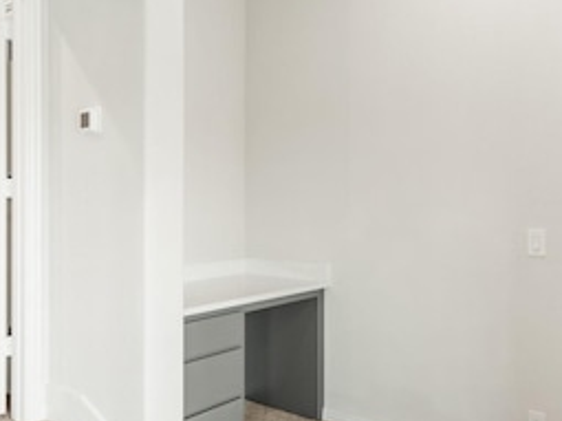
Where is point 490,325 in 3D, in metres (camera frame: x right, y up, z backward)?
(0.99, -0.54, -2.98)

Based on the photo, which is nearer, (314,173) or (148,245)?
(148,245)

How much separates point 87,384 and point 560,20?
2578 millimetres

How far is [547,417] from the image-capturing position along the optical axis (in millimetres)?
2809

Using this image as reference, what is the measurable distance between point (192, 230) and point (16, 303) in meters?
1.19

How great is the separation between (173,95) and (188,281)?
1500 millimetres

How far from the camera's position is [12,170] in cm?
271

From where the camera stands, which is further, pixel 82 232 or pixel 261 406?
pixel 261 406

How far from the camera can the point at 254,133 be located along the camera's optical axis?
3899 mm

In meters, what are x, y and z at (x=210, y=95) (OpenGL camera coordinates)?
(-0.44, 0.70, -3.71)

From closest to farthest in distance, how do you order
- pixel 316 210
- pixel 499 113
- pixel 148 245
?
pixel 148 245 → pixel 499 113 → pixel 316 210

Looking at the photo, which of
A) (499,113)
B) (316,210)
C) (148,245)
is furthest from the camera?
(316,210)

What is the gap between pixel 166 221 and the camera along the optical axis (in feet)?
7.85

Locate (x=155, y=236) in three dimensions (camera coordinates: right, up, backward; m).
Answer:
(-0.49, -0.10, -2.35)

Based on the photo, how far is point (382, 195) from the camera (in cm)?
334

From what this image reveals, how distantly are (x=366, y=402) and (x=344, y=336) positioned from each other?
370 millimetres

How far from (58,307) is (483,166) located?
82.6 inches

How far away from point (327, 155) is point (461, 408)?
1514mm

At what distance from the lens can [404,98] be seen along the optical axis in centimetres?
324

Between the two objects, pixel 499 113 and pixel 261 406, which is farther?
pixel 261 406

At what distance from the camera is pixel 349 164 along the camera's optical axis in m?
3.47

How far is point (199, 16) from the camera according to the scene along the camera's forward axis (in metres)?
3.63

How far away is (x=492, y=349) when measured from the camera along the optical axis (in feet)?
9.74
